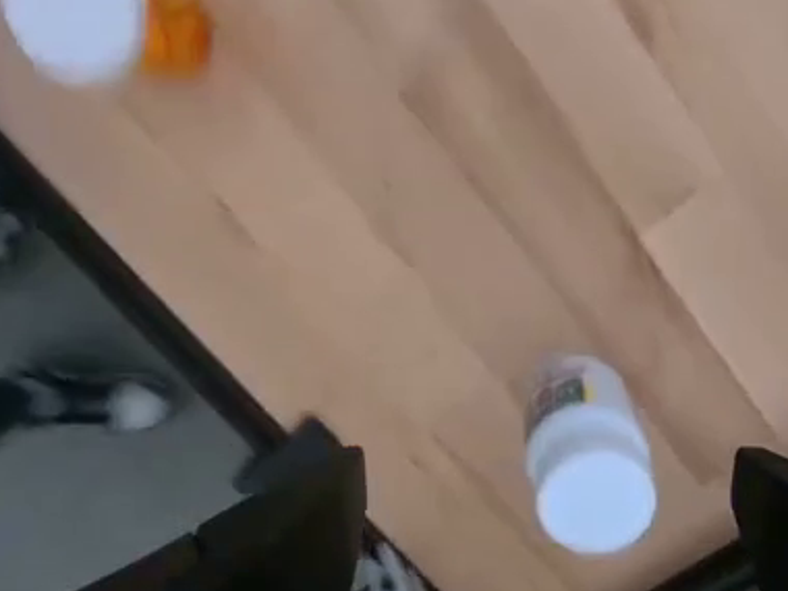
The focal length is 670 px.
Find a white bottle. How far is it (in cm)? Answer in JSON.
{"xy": [587, 446], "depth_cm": 24.3}
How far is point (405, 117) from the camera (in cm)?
28.8
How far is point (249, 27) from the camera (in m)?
0.278
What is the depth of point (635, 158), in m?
0.291
